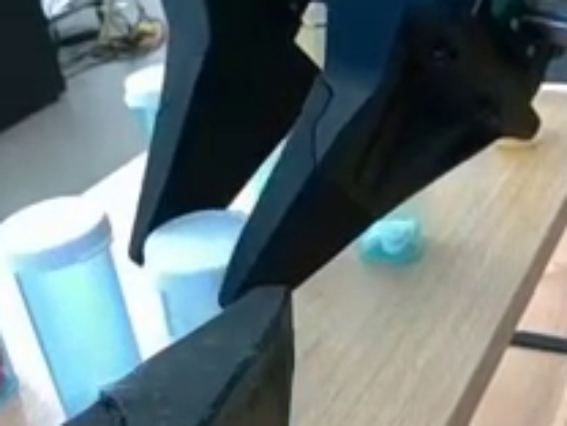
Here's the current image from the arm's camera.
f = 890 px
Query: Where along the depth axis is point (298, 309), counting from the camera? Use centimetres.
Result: 27.3
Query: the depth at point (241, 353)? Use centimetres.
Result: 8.6
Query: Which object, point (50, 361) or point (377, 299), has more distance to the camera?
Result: point (377, 299)
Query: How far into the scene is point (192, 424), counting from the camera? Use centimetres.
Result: 7.2
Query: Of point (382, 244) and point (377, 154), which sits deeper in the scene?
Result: point (382, 244)
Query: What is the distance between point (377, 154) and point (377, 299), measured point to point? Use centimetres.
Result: 8.1
